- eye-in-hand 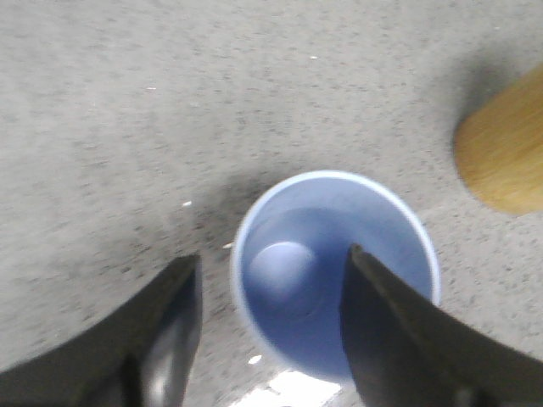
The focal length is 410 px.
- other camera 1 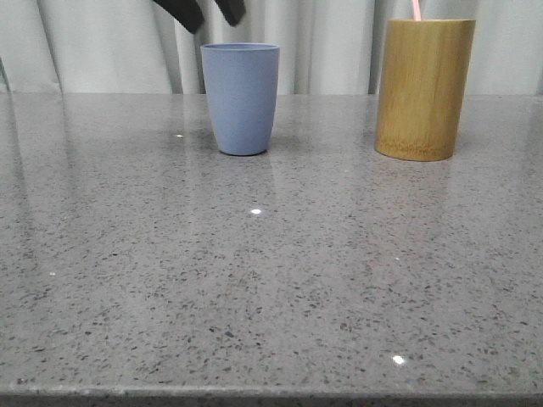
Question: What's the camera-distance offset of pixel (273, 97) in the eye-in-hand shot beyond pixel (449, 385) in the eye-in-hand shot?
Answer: 21.9 cm

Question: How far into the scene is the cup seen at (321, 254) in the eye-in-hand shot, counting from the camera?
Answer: 24.1 cm

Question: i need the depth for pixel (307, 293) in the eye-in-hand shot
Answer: 24.4 cm

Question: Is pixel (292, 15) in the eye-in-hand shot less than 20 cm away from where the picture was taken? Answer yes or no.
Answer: no

